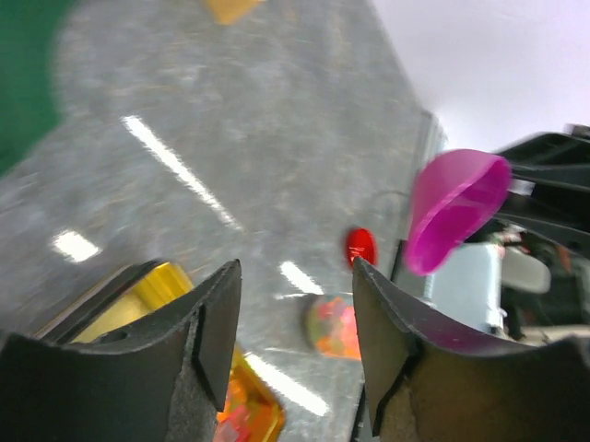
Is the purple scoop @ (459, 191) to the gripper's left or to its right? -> right
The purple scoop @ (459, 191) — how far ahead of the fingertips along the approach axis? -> 39 mm
